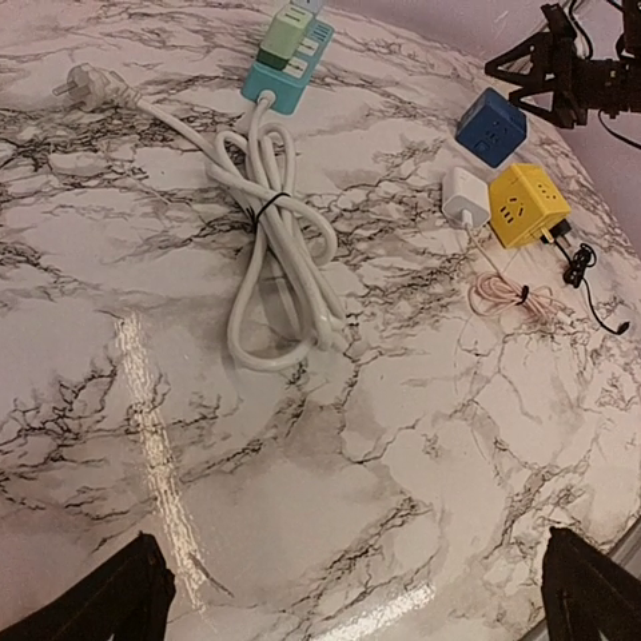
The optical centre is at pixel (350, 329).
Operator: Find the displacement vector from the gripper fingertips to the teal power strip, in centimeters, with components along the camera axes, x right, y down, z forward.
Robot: -5.2, -25.0, 23.0
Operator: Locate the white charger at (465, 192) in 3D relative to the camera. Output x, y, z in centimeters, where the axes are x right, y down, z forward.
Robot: 10.1, -12.0, 37.6
